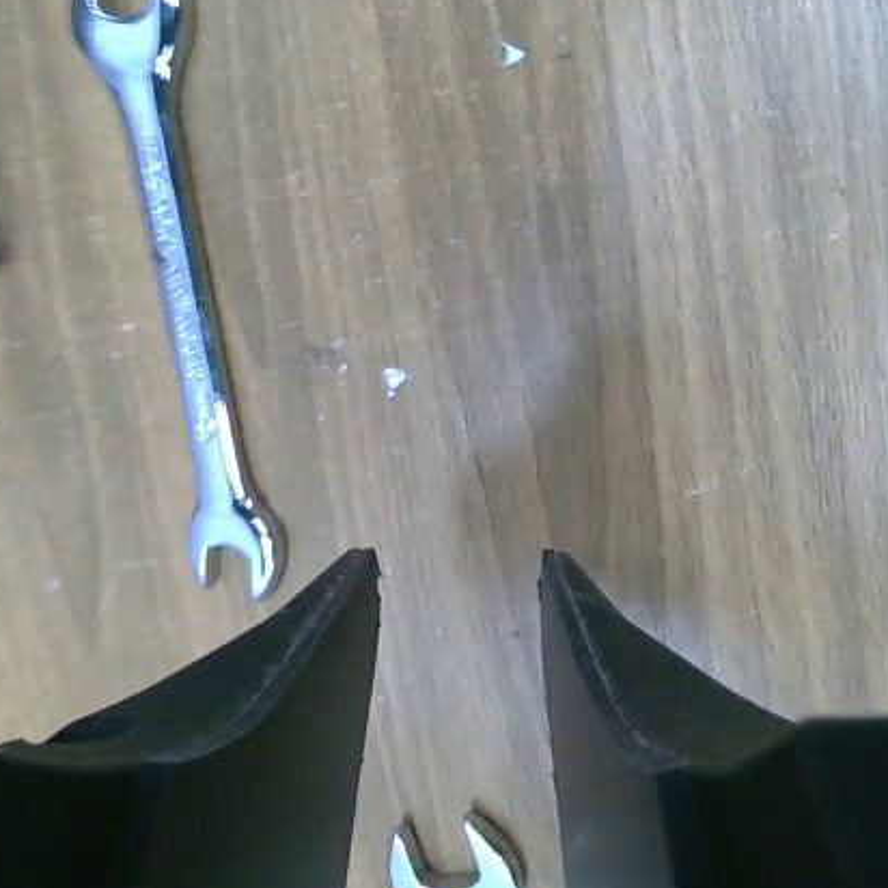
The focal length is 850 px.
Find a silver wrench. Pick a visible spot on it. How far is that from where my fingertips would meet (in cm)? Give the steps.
Where the fingertips would meet: at (454, 571), depth ≈ 14.9 cm
Silver wrench: at (136, 54), depth ≈ 18.9 cm
Ahead = object depth − fingertip depth = 18.9 − 14.9 = 4.0 cm
Right of the fingertips ≈ -7.4 cm
Down from the fingertips ≈ -11.2 cm
Straight-line distance = √(ahead² + right² + down²) = √(4.0² + (-7.4)² + (-11.2)²) = 14.0 cm
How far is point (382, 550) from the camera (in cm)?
19.8
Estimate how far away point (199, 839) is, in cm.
6.0
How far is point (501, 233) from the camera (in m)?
0.176
